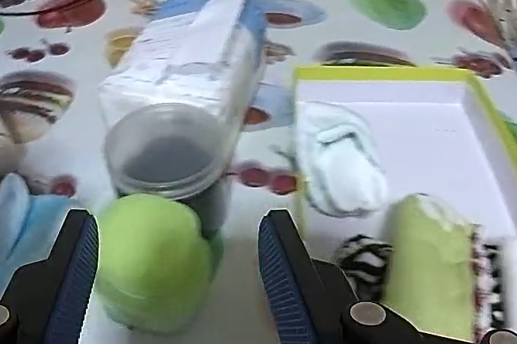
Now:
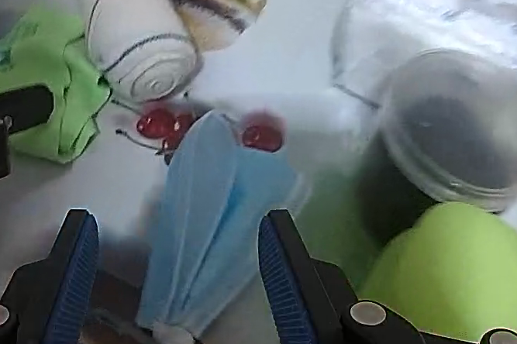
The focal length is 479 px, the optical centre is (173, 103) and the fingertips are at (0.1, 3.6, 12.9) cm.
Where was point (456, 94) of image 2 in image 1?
[153, 133]
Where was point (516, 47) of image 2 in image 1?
[211, 90]
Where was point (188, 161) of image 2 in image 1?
out of view
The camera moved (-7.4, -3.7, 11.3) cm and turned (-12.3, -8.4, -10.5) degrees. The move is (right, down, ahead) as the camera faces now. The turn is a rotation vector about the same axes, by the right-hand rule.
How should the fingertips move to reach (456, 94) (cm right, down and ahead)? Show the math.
In image 1: (153, 133)
Lens distortion: too large to triangulate
Estimated depth ≈ 15.4 cm
Right of the camera ≈ 10.4 cm
Down from the camera ≈ -0.3 cm
Offset = (right, down, depth) − fingertips = (10.4, -0.3, 15.4) − (0.1, 3.6, 12.9) = (10.3, -3.9, 2.5) cm
Between the fingers? no
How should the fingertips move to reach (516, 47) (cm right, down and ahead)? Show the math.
In image 1: (211, 90)
Lens distortion: too large to triangulate
Estimated depth ≈ 16.4 cm
Right of the camera ≈ 14.6 cm
Down from the camera ≈ -2.4 cm
Offset = (right, down, depth) − fingertips = (14.6, -2.4, 16.4) − (0.1, 3.6, 12.9) = (14.5, -6.0, 3.5) cm
Between the fingers? no
